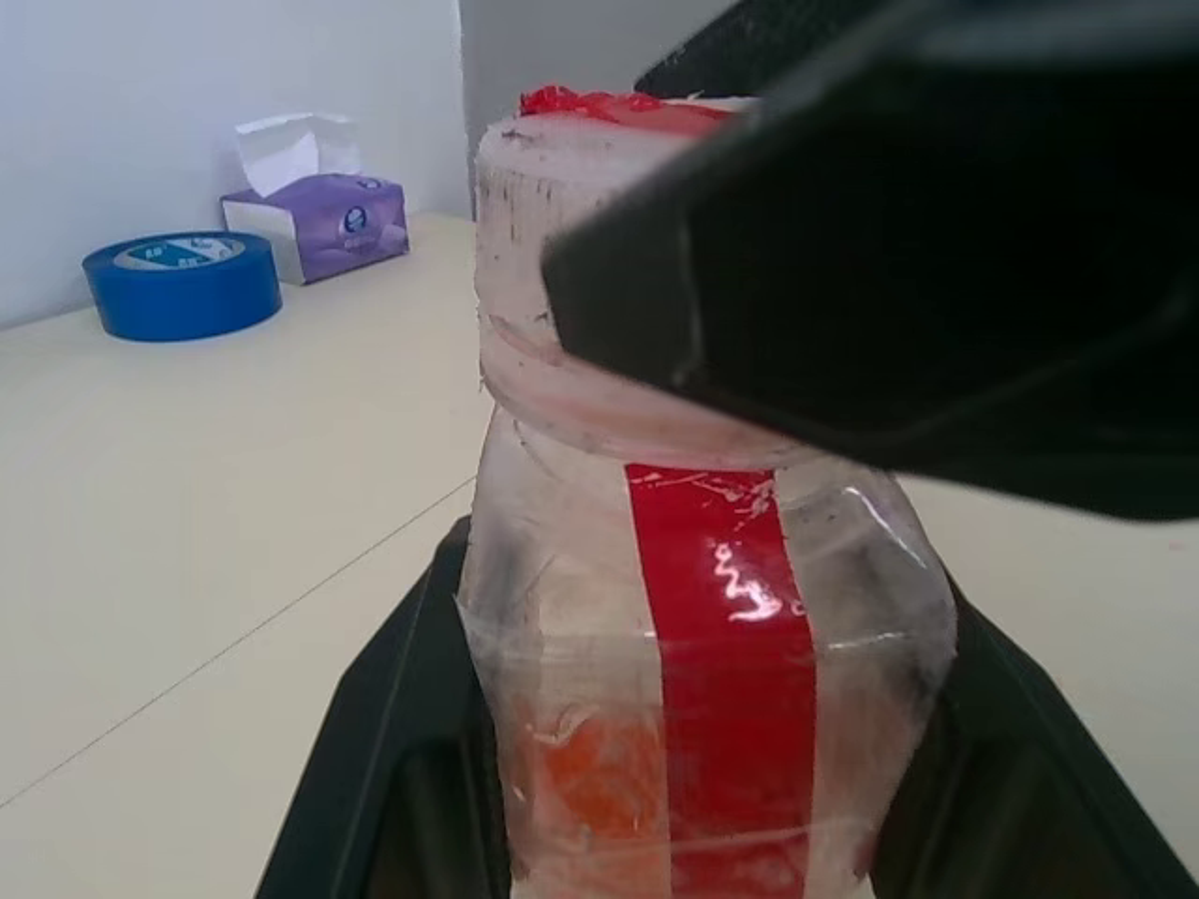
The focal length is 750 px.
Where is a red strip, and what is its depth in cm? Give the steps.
Position in the image: (731, 618)
Endpoints: (663, 687), (814, 670)
Span in the image = √((814 - 663)² + (687 - 670)²) = 152 px
Physical span ≈ 1.1 cm
Distance = focal length × physical span / span in the image = 750 × 1.1 / 152 = 5.4 cm
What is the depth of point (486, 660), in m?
0.061
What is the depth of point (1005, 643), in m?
0.066
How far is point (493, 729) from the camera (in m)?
0.062
